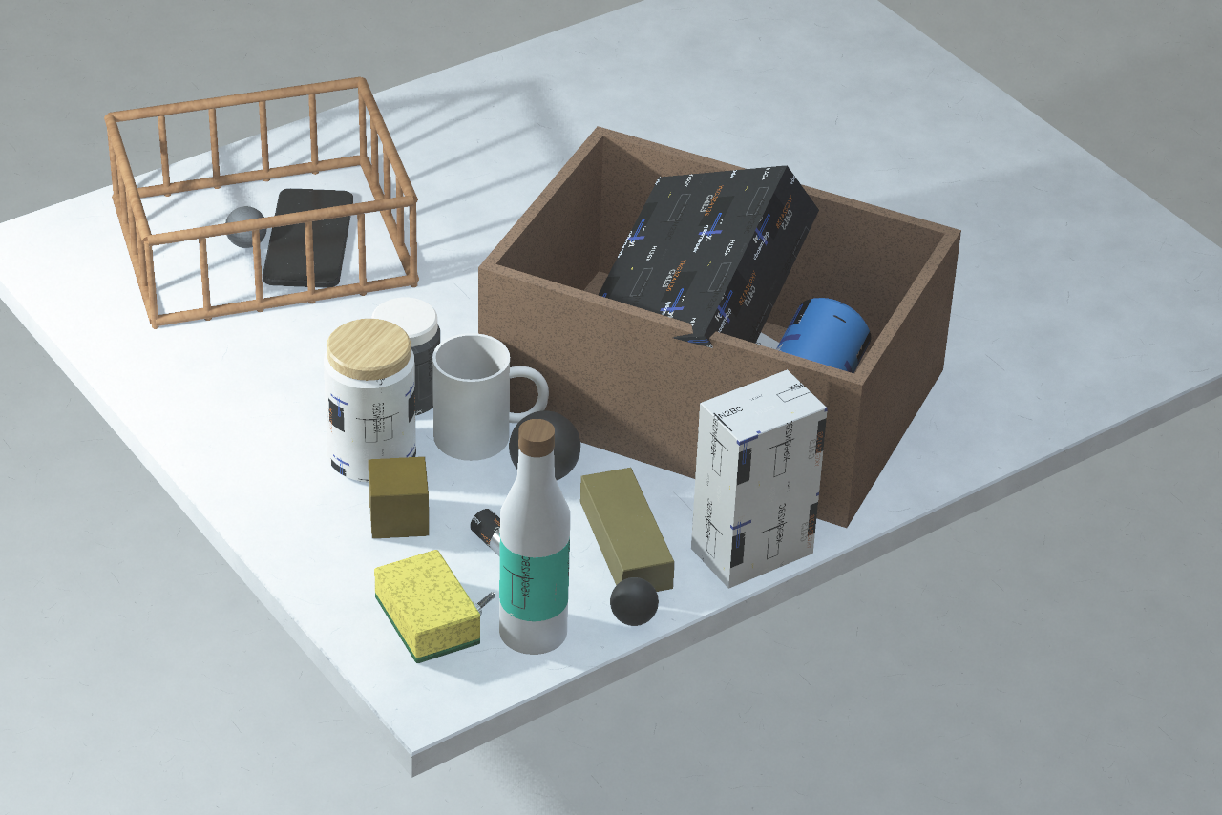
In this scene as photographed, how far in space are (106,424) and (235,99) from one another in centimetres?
96.7

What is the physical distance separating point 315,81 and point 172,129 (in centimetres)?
24.6

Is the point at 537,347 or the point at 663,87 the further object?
the point at 663,87

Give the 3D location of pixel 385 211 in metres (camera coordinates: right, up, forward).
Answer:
(-0.233, 0.202, 3.050)

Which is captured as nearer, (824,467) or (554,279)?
(824,467)

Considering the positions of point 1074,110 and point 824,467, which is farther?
point 1074,110

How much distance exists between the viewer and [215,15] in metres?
4.675

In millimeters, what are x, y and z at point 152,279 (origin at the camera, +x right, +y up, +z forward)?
(-447, 125, 2877)

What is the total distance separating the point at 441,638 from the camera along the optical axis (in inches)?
100.81

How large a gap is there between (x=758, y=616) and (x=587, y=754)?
0.318m

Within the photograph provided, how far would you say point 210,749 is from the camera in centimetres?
345.2

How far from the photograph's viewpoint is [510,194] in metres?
3.110

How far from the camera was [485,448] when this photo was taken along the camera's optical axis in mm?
2771

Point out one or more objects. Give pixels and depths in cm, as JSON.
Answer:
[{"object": "block", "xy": [626, 528], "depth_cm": 266.0}, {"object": "box", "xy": [714, 249], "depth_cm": 272.6}]

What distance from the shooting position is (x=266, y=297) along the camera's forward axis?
2961 millimetres

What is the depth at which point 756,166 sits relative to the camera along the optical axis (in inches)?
124.48

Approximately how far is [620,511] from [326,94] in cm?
197.4

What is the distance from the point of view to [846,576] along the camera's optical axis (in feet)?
12.181
